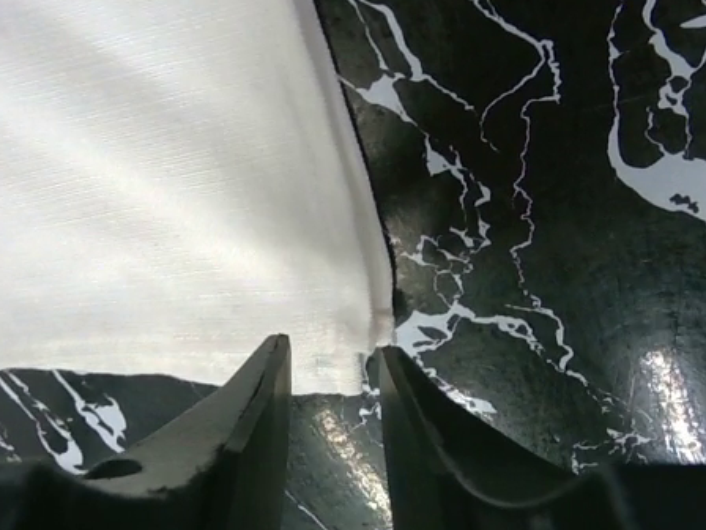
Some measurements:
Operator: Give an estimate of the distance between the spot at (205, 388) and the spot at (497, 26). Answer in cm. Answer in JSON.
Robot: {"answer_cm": 15.3}
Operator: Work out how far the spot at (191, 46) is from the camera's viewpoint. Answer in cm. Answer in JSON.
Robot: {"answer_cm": 14.6}
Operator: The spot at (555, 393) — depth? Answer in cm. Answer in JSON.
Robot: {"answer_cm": 18.0}
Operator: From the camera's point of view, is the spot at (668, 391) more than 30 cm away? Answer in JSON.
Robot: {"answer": false}
